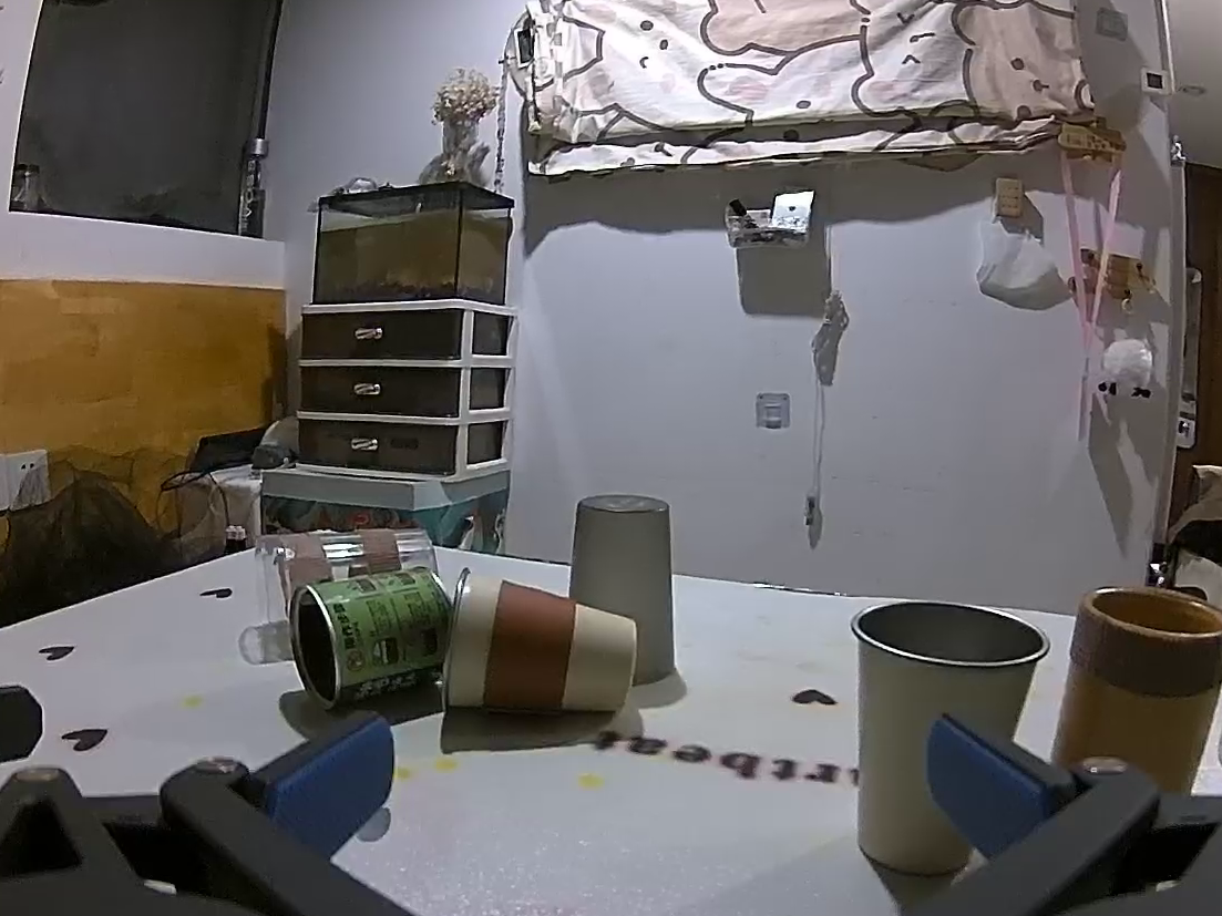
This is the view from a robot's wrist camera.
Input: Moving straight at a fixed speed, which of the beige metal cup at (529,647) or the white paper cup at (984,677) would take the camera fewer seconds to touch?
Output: the white paper cup
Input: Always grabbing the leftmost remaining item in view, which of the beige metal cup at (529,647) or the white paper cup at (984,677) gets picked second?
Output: the white paper cup
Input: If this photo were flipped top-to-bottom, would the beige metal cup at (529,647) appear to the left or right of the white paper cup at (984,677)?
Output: left
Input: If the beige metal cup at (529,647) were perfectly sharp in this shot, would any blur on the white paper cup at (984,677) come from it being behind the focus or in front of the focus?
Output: in front of the focus
